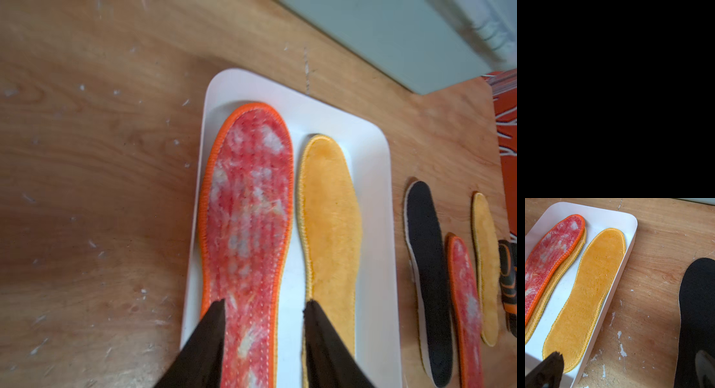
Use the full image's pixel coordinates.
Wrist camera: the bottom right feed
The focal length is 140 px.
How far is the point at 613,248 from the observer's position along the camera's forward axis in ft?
0.815

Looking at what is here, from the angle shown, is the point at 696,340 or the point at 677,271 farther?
the point at 677,271

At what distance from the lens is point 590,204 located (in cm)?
32.0

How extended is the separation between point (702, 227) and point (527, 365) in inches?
14.19

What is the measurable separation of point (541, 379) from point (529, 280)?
0.201m

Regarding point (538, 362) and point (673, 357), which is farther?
point (538, 362)

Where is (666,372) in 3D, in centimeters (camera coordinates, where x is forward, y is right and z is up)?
(18.1, 6.0, -9.4)

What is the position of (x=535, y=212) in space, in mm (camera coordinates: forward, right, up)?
(337, -207, 187)

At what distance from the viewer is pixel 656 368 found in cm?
18.4

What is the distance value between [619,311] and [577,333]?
6.7 centimetres

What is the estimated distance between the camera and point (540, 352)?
212mm

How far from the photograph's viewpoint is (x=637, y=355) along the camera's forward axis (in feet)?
0.632

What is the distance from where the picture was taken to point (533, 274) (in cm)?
24.0

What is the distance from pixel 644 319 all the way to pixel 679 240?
0.511 ft

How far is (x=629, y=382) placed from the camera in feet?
0.602

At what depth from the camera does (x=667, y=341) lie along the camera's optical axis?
19.3 cm

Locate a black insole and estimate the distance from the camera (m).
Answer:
(708, 298), 0.200 m

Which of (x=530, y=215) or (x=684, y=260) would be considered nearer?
(x=684, y=260)
